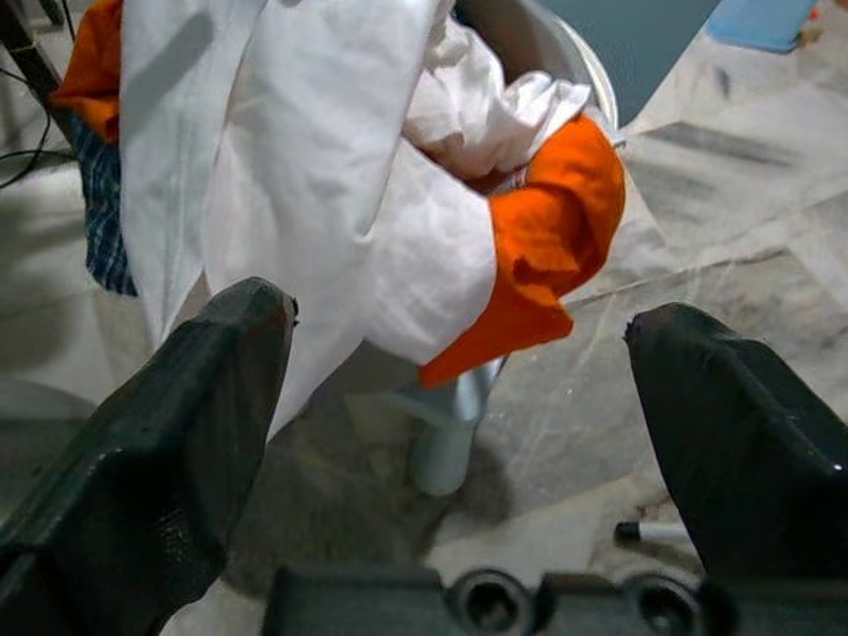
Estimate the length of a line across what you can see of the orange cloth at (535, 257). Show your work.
Actual span ≈ 15.2 cm
Opposite edges: (495, 357), (590, 122)
Apparent span = √((590 − 495)² + (357 − 122)²) = 253 px
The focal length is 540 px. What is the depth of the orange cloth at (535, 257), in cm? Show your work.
Distance from the camera = focal length × actual span ÷ apparent span = 540 × 15.2 ÷ 253 = 32.4 cm
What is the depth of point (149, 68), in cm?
26.2
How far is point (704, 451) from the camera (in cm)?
7.6
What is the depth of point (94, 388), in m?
0.830
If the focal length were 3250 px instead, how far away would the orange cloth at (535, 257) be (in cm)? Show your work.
Distance from the camera = focal length × actual span ÷ apparent span = 3250 × 15.2 ÷ 253 = 195.3 cm
